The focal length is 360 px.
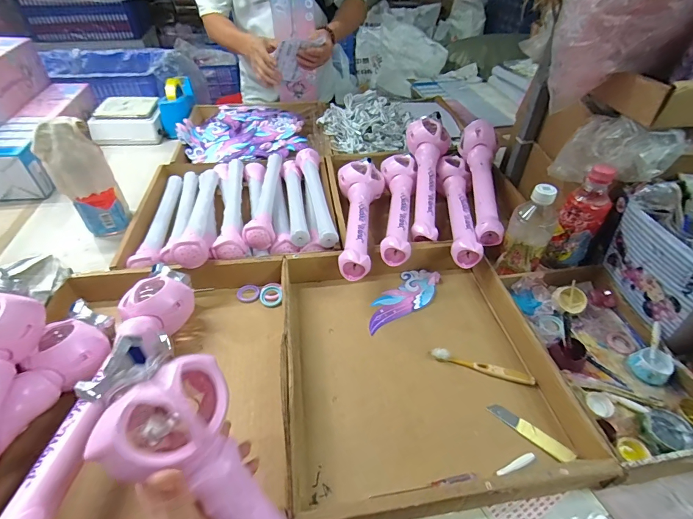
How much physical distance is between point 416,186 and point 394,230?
0.567ft

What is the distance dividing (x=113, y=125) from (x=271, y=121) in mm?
422

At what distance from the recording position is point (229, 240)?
1.979 ft

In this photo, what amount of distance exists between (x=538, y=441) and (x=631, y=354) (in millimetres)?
211

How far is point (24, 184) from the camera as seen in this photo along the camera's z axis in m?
0.771

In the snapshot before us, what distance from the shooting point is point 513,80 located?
1.214 m

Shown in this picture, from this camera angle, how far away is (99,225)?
697mm

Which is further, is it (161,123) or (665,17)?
(161,123)

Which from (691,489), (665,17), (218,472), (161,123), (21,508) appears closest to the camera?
(218,472)

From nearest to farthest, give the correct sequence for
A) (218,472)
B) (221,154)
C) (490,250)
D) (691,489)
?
1. (218,472)
2. (691,489)
3. (490,250)
4. (221,154)

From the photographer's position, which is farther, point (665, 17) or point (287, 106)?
point (287, 106)

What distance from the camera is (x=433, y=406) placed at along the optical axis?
0.469 metres

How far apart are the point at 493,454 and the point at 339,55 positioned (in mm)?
1963

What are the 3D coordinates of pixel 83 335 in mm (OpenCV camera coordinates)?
(-332, 97, 450)

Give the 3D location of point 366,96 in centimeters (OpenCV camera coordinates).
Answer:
(5.4, -43.5, 95.0)

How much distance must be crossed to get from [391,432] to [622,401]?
1.011 feet

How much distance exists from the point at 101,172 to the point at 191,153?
28.2 cm

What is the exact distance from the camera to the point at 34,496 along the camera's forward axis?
311mm

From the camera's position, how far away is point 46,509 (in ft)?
1.020

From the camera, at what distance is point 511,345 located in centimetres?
53.9

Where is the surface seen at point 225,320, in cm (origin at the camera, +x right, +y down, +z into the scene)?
(-19.3, 9.8, 57.0)

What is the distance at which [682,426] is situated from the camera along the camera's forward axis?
0.431 metres
